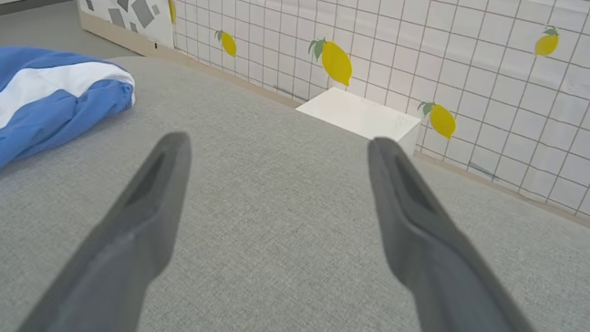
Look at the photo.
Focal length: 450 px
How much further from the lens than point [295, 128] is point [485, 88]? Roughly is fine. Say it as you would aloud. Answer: thirty-eight centimetres
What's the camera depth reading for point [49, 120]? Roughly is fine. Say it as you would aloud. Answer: thirty-seven centimetres
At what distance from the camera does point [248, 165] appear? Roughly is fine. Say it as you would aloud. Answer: thirty-nine centimetres
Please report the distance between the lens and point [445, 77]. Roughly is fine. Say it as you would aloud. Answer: eighty-eight centimetres
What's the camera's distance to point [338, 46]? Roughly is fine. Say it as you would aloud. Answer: ninety-nine centimetres
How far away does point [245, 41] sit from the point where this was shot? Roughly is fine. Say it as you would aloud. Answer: one hundred fourteen centimetres
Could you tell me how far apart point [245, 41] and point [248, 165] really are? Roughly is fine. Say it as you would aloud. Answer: eighty-two centimetres
